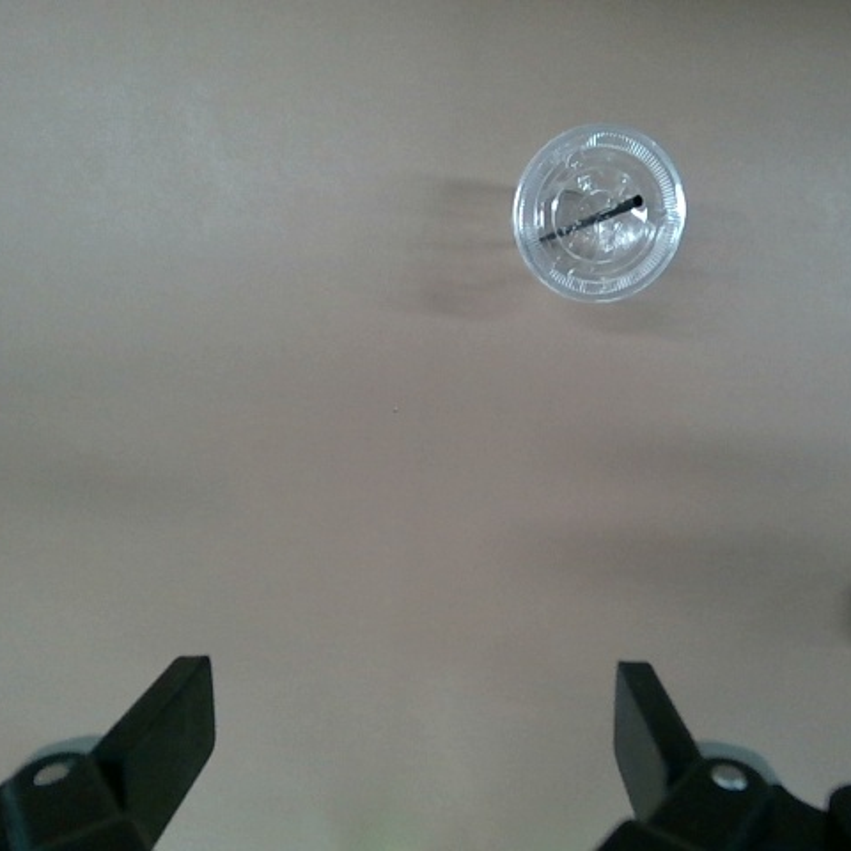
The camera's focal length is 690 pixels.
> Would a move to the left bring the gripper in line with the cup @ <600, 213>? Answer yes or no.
No
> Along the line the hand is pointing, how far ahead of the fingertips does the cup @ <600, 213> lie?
24 centimetres
